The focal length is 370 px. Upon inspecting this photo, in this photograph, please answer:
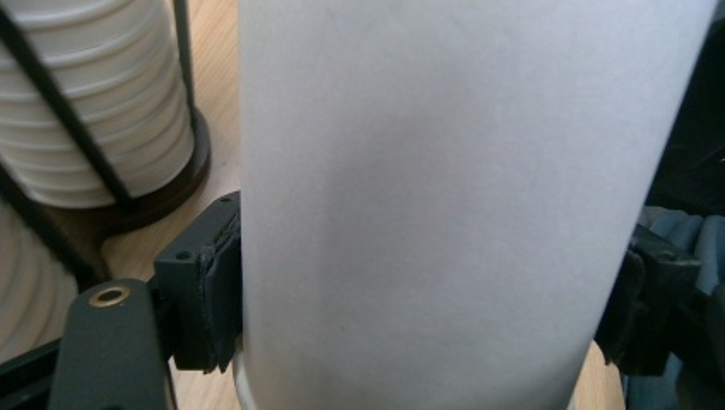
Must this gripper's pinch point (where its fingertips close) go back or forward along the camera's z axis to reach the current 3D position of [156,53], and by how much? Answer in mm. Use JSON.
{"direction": "forward", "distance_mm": 36}

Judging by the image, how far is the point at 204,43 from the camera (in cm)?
27.8

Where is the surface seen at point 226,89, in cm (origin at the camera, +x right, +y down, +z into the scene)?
(-9.5, -8.1, 25.8)

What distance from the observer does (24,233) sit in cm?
12.4

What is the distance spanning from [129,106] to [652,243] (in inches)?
6.82

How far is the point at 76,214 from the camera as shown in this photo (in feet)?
0.576

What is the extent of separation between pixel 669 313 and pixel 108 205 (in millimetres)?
214

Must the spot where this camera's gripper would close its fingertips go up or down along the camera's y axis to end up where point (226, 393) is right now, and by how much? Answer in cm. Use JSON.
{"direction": "down", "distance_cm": 8.1}

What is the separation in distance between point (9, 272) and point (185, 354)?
8.7cm

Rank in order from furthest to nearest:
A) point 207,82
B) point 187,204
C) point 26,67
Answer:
point 207,82, point 187,204, point 26,67

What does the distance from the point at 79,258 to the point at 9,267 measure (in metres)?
0.045

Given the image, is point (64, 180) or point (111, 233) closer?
point (64, 180)

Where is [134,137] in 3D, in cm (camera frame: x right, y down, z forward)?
(-9.8, -2.9, 15.9)

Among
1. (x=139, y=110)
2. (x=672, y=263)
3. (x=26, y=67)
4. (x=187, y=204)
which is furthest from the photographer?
(x=187, y=204)

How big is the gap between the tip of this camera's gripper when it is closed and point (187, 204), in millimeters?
141

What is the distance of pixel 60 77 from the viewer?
12.0 centimetres

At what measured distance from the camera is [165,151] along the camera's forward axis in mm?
181

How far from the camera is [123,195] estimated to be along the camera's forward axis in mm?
173

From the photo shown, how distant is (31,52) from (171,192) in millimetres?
95

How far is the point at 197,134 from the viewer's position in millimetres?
219

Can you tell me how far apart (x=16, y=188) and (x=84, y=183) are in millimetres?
54

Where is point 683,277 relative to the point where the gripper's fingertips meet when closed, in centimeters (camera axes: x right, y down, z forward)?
(4.6, 1.1, -4.7)

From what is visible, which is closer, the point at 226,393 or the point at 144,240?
the point at 226,393

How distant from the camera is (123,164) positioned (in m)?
0.164

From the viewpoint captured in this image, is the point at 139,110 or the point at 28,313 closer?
the point at 28,313

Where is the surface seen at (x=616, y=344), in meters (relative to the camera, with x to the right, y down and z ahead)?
(0.048, 0.027, 0.070)

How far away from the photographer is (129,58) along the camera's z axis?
5.31 inches
